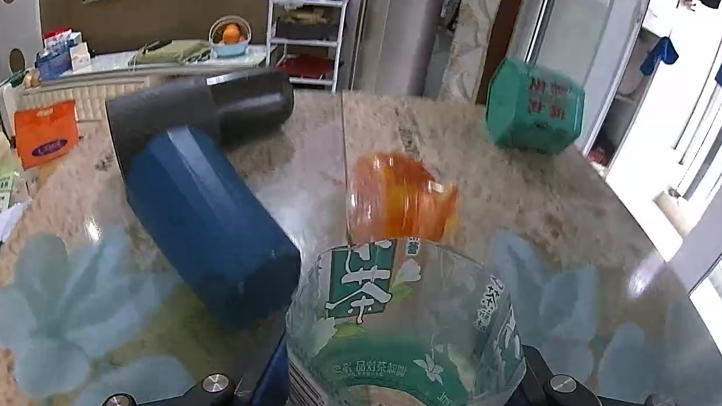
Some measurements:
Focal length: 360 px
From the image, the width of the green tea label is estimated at 1.9 centimeters.
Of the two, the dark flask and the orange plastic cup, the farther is the dark flask.
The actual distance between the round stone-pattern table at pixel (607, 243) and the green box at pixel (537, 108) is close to 15.9 centimeters.
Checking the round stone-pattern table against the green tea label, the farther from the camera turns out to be the round stone-pattern table.
